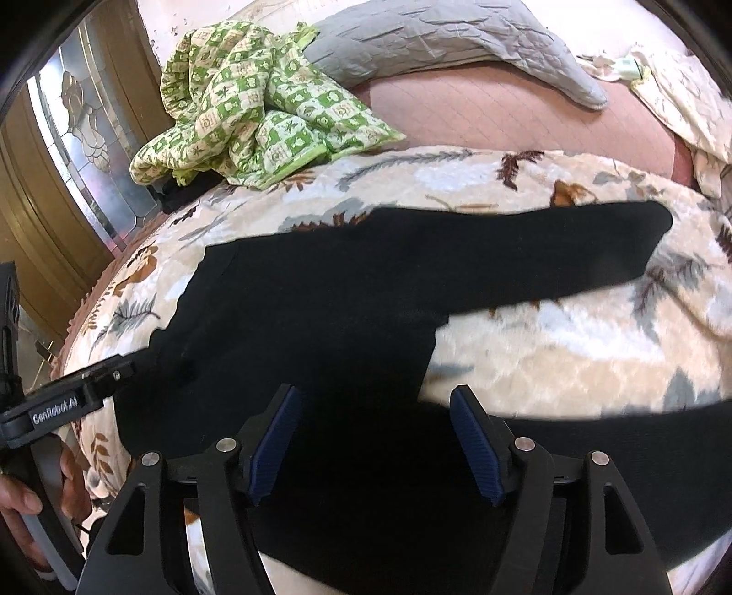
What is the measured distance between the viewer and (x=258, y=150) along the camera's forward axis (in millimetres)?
468

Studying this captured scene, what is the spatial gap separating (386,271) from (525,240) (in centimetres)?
13.0

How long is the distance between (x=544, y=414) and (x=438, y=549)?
0.100 meters

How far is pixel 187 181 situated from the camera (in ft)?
1.701

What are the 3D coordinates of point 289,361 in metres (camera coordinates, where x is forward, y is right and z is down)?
(0.184, -0.057, 0.032)

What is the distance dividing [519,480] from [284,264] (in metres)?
0.262

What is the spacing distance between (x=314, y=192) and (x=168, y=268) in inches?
9.35

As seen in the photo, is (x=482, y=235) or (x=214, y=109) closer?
(x=482, y=235)

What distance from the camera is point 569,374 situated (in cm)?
15.2

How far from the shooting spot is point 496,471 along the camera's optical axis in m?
0.065

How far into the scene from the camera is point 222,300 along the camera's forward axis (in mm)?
254

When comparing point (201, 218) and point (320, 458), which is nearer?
point (320, 458)

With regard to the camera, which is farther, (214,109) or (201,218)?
(201,218)

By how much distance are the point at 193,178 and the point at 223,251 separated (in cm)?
41.7

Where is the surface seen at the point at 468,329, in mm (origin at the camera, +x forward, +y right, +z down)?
(193, 68, 10)

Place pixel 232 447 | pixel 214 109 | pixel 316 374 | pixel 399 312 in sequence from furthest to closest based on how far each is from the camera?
1. pixel 214 109
2. pixel 399 312
3. pixel 316 374
4. pixel 232 447

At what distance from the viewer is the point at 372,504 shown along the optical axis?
0.415ft

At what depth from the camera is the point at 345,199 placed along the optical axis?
1.154 feet

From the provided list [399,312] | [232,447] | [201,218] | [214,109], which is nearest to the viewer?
[232,447]

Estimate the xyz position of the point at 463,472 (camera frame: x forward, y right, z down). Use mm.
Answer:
(127, 48, 83)

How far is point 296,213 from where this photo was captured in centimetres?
35.9

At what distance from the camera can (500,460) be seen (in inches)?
2.69

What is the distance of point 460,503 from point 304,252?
9.84 inches

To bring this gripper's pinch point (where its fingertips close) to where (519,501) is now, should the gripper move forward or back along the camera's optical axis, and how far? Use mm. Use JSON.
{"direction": "back", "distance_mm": 78}

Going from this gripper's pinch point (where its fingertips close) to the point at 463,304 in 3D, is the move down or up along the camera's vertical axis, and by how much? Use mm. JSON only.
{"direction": "up", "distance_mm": 44}

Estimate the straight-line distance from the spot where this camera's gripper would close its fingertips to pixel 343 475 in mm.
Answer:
57

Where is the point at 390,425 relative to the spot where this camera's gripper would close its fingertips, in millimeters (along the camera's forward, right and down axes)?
(23, 9, 26)
